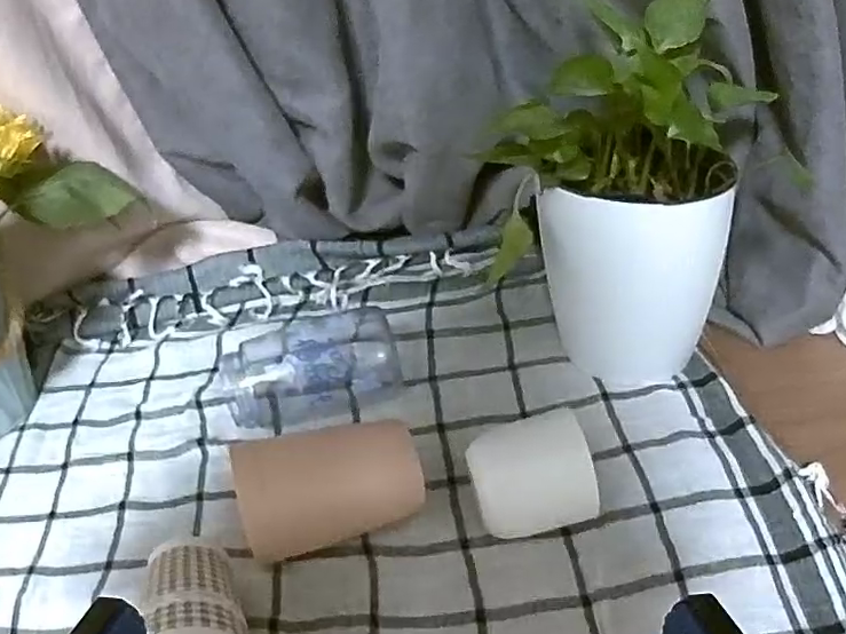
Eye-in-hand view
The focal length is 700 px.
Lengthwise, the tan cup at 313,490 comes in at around 4 in.
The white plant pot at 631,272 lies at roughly 17 in from the camera.
